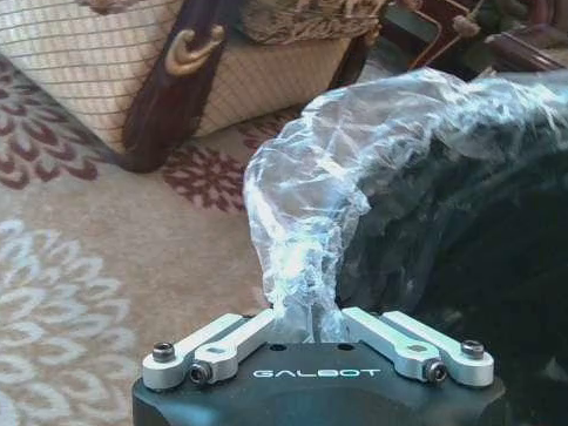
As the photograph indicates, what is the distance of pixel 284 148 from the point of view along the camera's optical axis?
7.21 inches

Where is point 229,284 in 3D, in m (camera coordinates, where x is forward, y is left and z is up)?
(0.770, 0.091, -0.118)

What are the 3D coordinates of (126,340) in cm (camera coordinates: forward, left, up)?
(62.2, 21.2, -17.2)

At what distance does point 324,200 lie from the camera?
175 millimetres

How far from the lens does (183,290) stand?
28.42 inches

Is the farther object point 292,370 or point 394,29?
point 394,29

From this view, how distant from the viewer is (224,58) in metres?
0.866

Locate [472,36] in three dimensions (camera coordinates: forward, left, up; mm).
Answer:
(1711, -705, 659)

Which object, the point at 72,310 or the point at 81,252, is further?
the point at 81,252

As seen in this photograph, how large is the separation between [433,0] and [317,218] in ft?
6.145

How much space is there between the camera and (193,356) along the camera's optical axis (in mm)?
132

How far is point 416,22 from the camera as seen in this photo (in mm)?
2515

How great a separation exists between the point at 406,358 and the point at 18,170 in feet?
2.665

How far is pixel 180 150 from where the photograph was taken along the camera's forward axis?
3.274 feet

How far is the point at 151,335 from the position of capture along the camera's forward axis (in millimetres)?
642

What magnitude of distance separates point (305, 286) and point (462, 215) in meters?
0.106

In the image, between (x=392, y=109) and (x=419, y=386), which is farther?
(x=392, y=109)

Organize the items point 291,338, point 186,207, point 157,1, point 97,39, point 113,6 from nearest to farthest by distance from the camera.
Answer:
point 291,338 < point 113,6 < point 157,1 < point 97,39 < point 186,207

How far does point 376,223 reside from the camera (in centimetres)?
20.9

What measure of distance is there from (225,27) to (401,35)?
209.0cm

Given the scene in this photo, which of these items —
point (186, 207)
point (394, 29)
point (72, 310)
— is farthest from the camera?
point (394, 29)

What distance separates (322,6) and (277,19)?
0.120 m

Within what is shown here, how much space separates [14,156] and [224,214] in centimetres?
38.2
